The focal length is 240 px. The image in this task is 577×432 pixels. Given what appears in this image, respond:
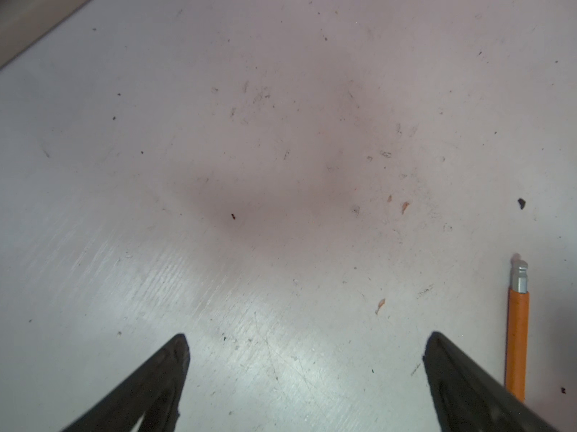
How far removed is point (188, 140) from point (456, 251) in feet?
0.612

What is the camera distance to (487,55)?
15.5 centimetres

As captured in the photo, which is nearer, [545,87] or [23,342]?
[23,342]

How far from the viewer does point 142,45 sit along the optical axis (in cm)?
12.4

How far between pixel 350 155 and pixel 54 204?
0.155 meters

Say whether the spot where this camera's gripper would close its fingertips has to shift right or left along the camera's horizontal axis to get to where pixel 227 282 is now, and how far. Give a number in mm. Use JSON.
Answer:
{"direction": "left", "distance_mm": 40}

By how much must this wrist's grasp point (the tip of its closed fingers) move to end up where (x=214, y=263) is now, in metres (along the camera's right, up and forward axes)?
(-0.047, 0.025, 0.045)

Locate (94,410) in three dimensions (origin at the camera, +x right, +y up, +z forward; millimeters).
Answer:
(-50, -47, 68)

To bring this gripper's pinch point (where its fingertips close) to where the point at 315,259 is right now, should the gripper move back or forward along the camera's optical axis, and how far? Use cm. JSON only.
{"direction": "forward", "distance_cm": 5.4}

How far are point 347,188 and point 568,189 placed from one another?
190mm

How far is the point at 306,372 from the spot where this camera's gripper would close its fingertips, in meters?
0.076

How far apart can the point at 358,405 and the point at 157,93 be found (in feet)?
0.709

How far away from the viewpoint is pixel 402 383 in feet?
0.553

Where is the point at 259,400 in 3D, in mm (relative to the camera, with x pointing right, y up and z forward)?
(-17, -106, 152)

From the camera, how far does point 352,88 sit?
5.61 inches

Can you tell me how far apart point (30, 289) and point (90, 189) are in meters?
0.053

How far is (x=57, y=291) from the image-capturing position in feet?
0.424

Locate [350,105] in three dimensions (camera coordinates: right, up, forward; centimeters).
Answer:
(3.8, 6.3, 14.3)

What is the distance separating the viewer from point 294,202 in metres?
0.144

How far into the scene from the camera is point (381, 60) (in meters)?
0.144

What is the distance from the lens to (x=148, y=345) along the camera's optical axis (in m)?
0.139

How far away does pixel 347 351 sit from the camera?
15.9cm

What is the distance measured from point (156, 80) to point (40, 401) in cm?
16.3

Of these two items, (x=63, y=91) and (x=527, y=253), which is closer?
(x=63, y=91)

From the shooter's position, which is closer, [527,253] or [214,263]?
[214,263]
